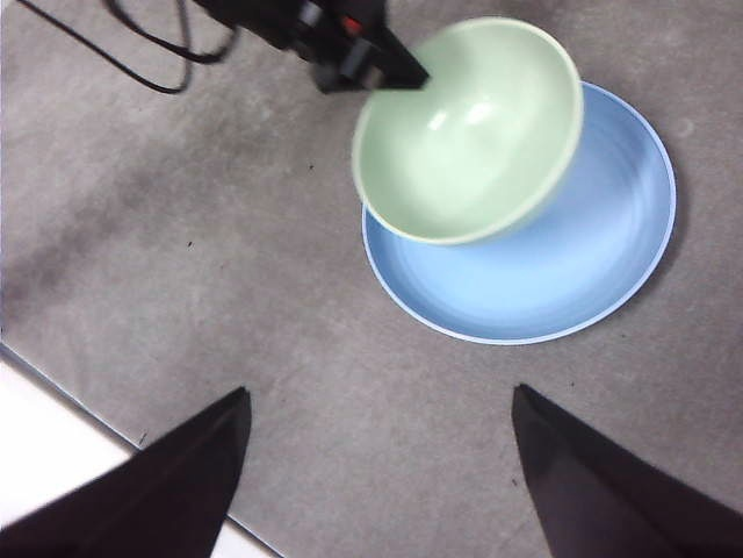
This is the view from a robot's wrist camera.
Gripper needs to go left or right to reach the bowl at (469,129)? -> right
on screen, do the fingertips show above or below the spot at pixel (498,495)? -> above
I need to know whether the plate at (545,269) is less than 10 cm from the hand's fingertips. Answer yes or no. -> no
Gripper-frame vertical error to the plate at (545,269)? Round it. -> down: 2 in
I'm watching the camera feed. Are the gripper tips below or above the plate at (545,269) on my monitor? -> below
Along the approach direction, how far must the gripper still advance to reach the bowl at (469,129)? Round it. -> approx. 10 in
